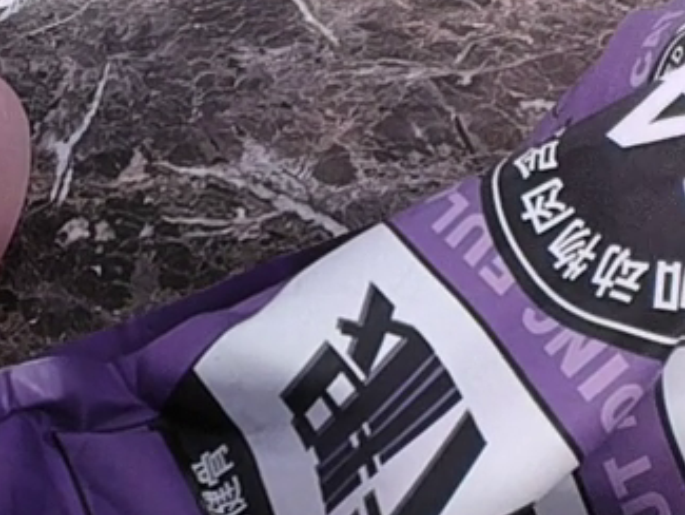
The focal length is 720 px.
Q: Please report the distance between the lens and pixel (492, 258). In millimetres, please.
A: ~104 millimetres
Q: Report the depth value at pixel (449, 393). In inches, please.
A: ~3.8 inches
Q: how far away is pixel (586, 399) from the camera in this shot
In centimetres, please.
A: ~9.0 centimetres
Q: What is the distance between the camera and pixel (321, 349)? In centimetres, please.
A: ~11.1 centimetres
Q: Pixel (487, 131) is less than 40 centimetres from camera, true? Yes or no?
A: yes
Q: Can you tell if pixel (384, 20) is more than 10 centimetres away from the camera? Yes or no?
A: yes
